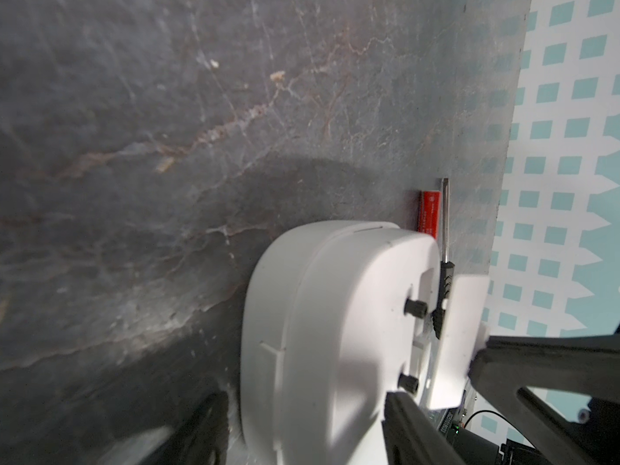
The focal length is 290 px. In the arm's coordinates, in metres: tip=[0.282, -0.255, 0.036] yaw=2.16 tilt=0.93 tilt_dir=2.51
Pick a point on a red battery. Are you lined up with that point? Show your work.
Red battery: pixel (430, 197)
Going straight down, the gripper lands at: (301, 412)
Offset right in the image ~ 0.155 m
Offset up in the image ~ 0.060 m
Image right, in the arm's axes = (cos(yaw), sin(yaw)) = (cos(2.16), sin(2.16)) = (-0.556, 0.831)
Image up, in the arm's axes = (-sin(yaw), cos(yaw)) = (-0.831, -0.556)
Move = offset right * image right + offset up * image up = 0.155 * (-0.556, 0.831) + 0.060 * (-0.831, -0.556) = (-0.136, 0.095) m
New position = tip + move = (0.282, -0.255) + (-0.136, 0.095) = (0.146, -0.160) m
Length of the move = sqrt((-0.136)**2 + 0.095**2) = 0.166 m
Lined up (within 0.02 m)? 0.166 >= 0.02, so no
